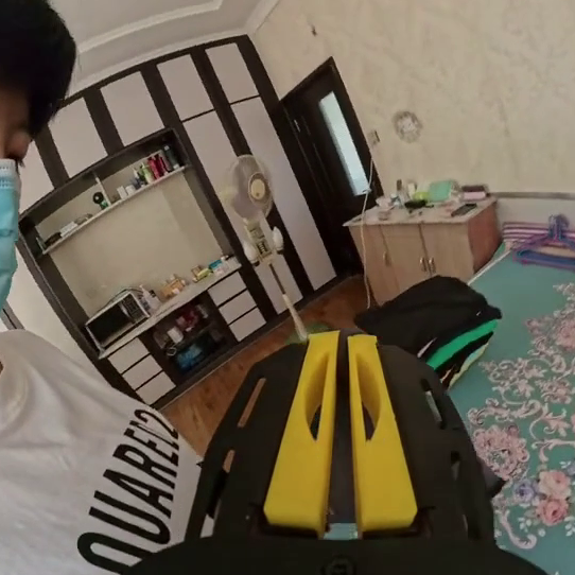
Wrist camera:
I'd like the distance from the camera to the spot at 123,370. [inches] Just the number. 119.7
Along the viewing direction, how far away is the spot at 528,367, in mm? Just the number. 907
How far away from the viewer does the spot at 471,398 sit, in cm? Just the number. 93.5
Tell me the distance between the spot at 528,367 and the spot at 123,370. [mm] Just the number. 3589
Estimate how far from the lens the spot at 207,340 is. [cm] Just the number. 355.9
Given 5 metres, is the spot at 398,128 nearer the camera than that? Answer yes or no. Yes.
